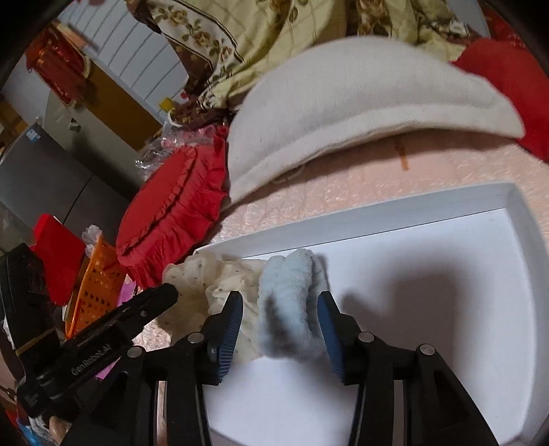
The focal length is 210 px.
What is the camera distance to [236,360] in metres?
0.170

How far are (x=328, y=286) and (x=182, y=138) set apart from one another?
2.457 ft

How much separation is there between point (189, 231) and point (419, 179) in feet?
0.895

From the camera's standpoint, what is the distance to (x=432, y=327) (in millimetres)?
106

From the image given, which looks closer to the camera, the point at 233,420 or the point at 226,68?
the point at 233,420

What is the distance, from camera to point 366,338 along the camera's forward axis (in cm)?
7.6

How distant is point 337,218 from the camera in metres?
0.163

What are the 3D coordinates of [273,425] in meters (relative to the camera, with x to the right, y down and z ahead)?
(-0.002, 0.148, 0.125)

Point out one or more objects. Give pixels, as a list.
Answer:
- white tray (515, 220)

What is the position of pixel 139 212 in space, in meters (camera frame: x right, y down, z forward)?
(-0.242, -0.055, 0.315)

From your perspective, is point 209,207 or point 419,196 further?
point 209,207

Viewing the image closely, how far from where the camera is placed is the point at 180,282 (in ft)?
0.630

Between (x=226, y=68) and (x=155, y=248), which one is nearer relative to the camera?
(x=155, y=248)

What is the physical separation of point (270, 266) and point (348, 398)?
4.69 inches

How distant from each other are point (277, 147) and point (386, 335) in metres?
0.207

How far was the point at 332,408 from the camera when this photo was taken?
4.48 inches

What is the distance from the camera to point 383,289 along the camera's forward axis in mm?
141

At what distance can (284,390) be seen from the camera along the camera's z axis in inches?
5.48
